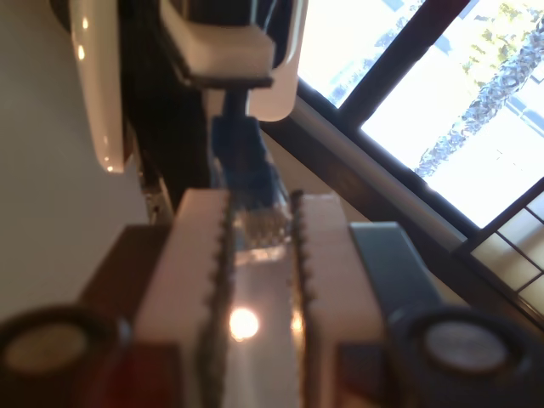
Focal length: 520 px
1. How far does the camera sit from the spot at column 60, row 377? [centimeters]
6.8 cm.
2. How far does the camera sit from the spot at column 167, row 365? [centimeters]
7.2 cm.
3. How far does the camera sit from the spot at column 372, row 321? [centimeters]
8.0 cm.
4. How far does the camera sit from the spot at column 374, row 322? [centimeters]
8.0 cm.
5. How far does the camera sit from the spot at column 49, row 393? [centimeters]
6.6 cm.
